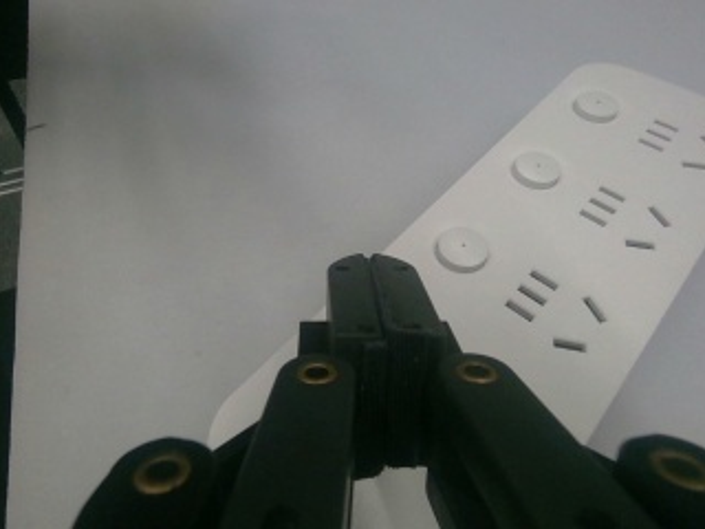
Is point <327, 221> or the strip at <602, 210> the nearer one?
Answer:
strip at <602, 210>
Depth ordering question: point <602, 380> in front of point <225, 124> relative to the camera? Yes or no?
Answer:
Yes.
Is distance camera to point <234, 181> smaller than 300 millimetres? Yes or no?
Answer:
Yes.
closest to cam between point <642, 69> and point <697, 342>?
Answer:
point <697, 342>
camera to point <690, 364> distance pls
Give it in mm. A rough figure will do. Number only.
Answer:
159
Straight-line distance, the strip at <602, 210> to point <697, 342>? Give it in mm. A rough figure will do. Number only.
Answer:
56
